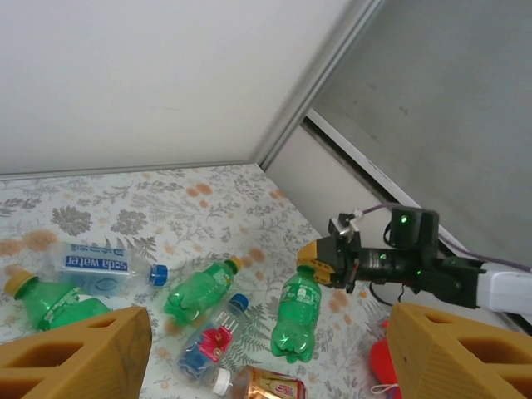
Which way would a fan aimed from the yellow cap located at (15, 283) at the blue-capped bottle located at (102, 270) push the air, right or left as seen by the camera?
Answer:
right
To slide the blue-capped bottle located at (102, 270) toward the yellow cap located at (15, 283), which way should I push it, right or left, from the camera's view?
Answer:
left
